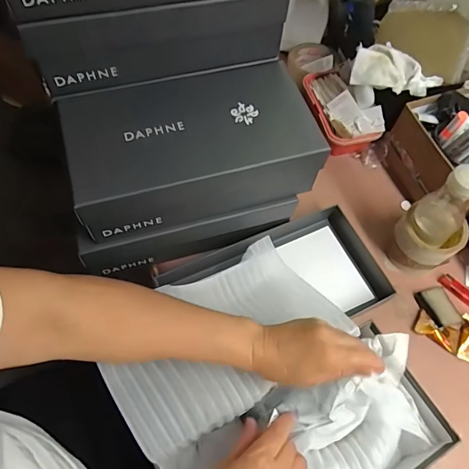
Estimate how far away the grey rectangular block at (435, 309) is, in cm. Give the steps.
Opposite edges: (425, 289), (451, 326)
Actual span ≈ 6.7 cm
Apparent span = sqrt((451 - 425)^2 + (326 - 289)^2) = 45 px
Focal length ≈ 410 px
Depth = focal length * actual span / apparent span = 410 * 6.7 / 45 = 61.0 cm
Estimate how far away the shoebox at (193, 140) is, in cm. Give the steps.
Opposite edges: (69, 175), (317, 126)
Actual span ≈ 33.1 cm
Apparent span = sqrt((317 - 69)^2 + (175 - 126)^2) = 253 px
Depth = focal length * actual span / apparent span = 410 * 33.1 / 253 = 53.6 cm
